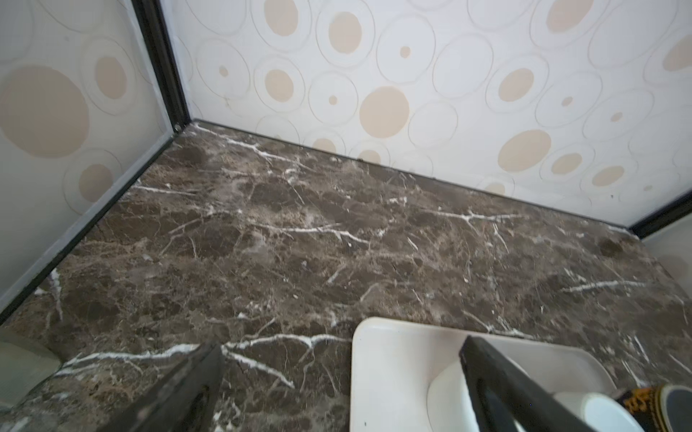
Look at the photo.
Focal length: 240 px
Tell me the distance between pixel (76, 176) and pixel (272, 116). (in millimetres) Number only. 337
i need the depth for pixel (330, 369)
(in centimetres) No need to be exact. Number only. 29
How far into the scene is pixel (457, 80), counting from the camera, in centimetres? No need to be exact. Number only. 47
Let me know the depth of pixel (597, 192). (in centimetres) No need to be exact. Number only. 61
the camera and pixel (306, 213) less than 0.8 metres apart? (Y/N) Y
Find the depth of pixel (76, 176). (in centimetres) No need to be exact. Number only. 36
